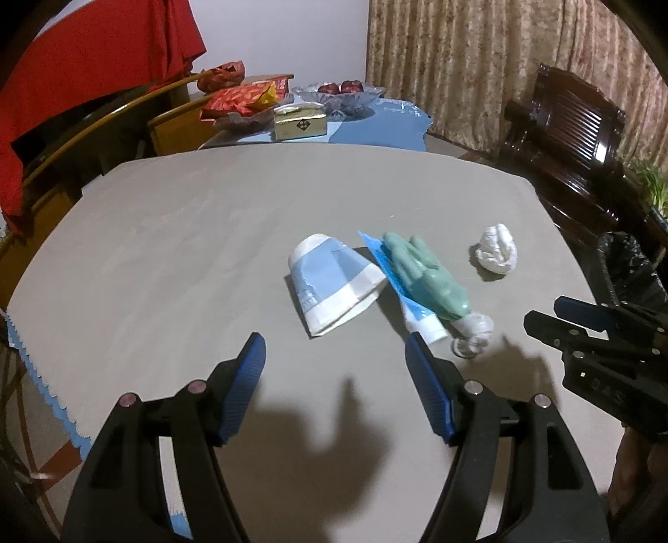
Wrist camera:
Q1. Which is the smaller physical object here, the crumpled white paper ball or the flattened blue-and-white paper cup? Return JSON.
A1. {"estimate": "crumpled white paper ball"}

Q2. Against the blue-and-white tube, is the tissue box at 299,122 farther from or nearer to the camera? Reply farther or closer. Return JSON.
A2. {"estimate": "farther"}

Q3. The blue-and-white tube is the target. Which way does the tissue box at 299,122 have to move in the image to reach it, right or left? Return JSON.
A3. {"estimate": "right"}

